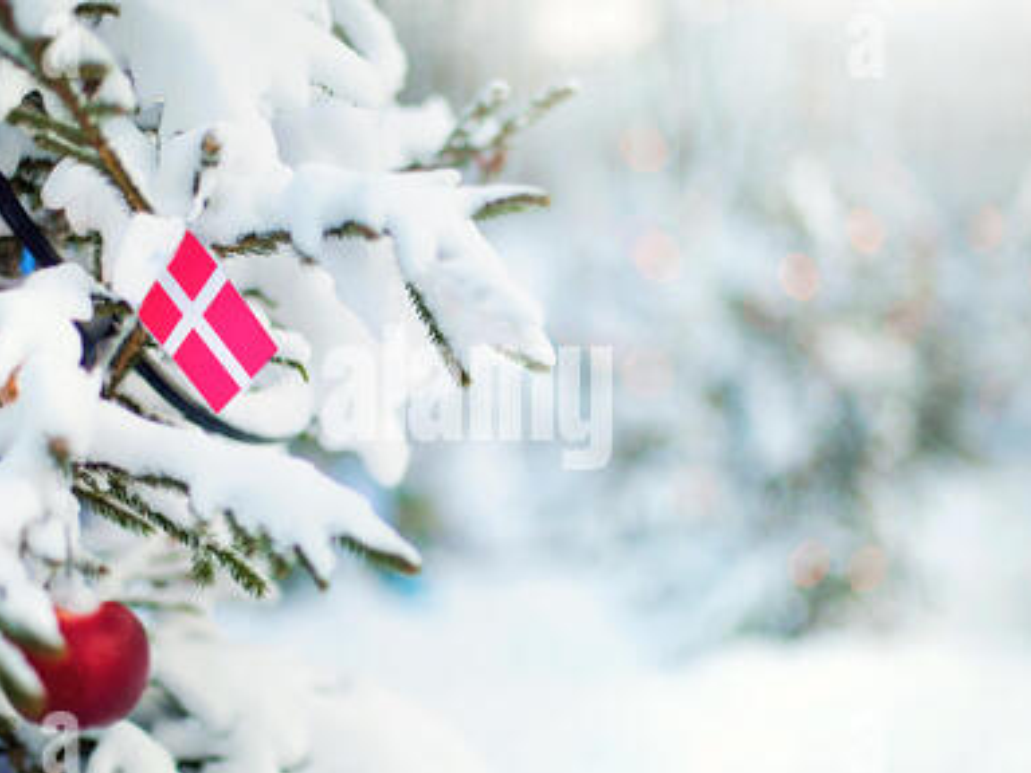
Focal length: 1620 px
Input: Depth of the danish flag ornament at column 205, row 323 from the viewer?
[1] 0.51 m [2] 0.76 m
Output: 2
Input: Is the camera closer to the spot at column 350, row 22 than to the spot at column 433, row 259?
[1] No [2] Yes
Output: 1
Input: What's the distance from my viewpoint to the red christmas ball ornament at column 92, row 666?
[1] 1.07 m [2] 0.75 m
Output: 2
